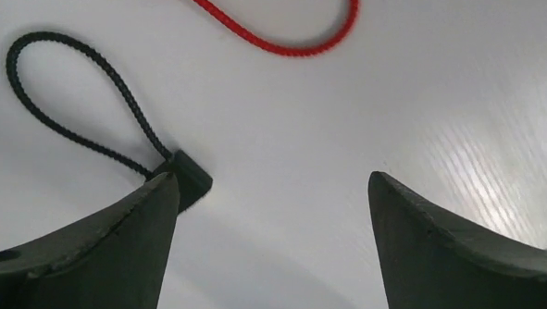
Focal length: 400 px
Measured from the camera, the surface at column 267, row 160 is 10.6 inches away.
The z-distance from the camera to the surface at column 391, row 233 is 4.8 inches.
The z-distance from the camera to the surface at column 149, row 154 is 10.4 inches.
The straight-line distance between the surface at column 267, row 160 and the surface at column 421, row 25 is 5.0 inches.
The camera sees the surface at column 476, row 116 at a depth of 10.0 inches.
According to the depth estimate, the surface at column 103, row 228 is 3.6 inches from the camera.
